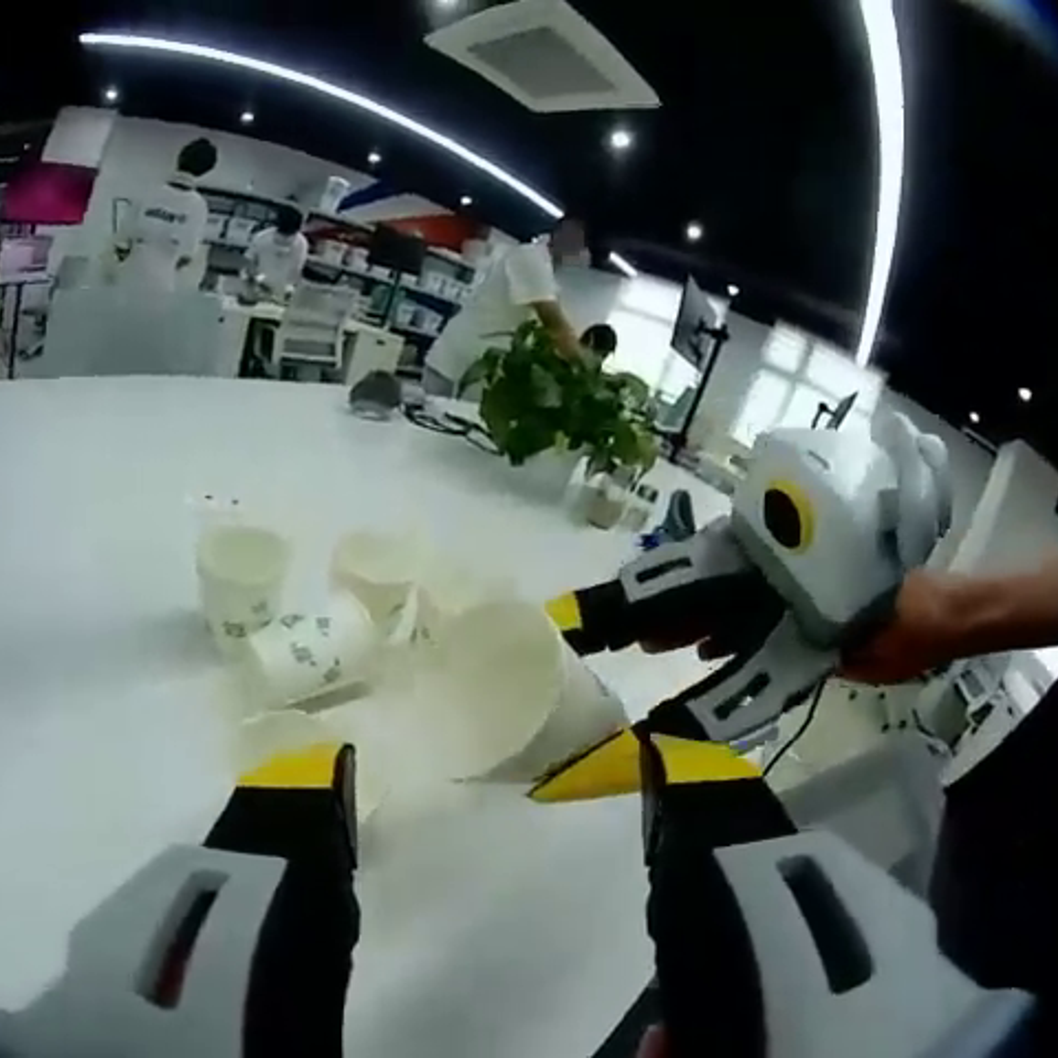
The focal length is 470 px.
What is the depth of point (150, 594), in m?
0.32
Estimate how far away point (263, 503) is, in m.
0.52
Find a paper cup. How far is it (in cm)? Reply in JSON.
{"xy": [241, 563], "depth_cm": 29.0}
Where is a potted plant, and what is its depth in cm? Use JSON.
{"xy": [549, 402], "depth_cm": 76.3}
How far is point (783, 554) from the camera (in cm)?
15.2
